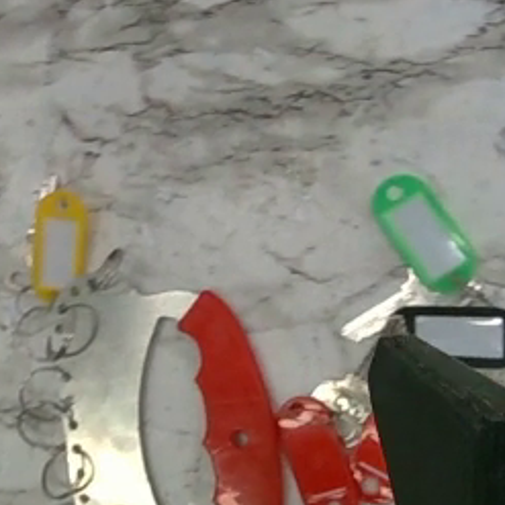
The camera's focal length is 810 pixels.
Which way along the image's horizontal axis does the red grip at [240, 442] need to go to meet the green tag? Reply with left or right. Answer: right
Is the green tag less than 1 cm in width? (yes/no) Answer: No
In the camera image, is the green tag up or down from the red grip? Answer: up
